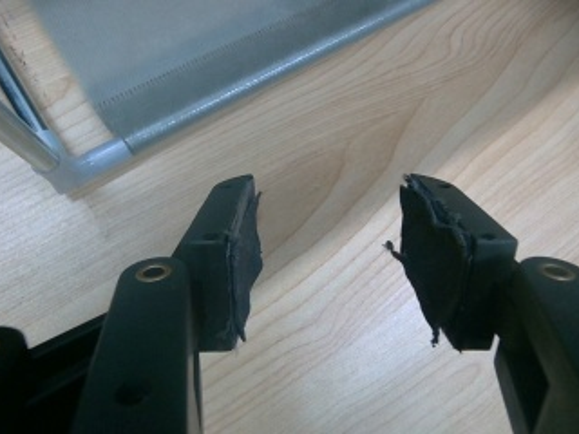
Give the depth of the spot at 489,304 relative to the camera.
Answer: 8.0 cm
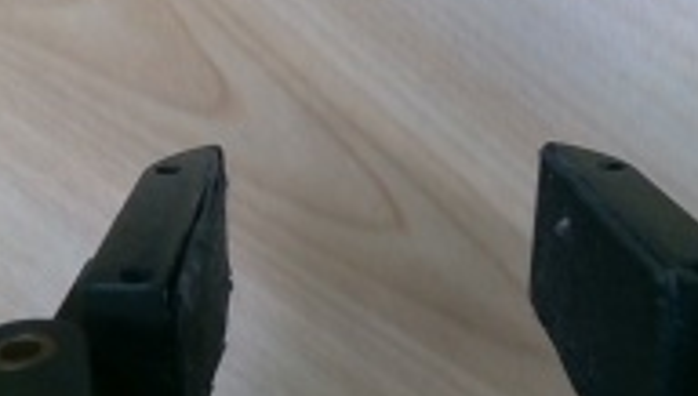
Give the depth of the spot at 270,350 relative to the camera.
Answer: 14.9 cm
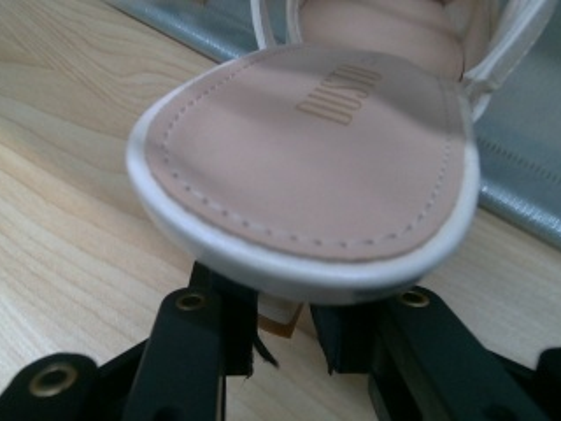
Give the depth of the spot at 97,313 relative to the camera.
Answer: 13.0 cm
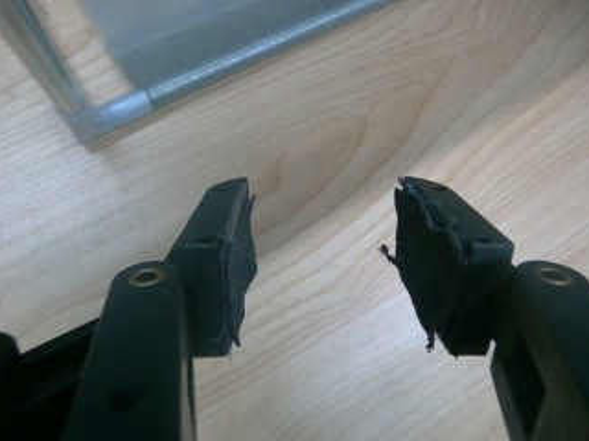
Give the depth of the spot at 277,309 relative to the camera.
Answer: 17.9 cm
